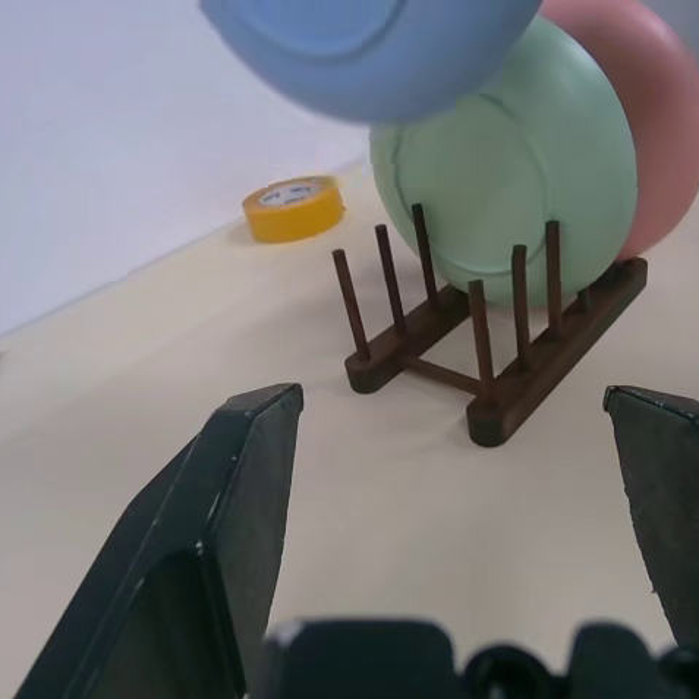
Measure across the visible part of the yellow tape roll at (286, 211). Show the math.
True size ≈ 9.6 cm
Edge pixels: (248, 221), (340, 198)
Size in the image = √((340 − 248)² + (221 − 198)²) = 95 px
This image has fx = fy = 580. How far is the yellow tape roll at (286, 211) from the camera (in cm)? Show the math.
Distance from the camera = focal length × true size / size in the image = 580 × 9.6 / 95 = 58.6 cm
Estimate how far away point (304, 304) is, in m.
0.45
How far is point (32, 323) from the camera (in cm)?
52.9
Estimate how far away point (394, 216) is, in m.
0.37
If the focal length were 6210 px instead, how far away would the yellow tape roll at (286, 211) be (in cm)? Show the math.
Distance from the camera = focal length × true size / size in the image = 6210 × 9.6 / 95 = 627.5 cm
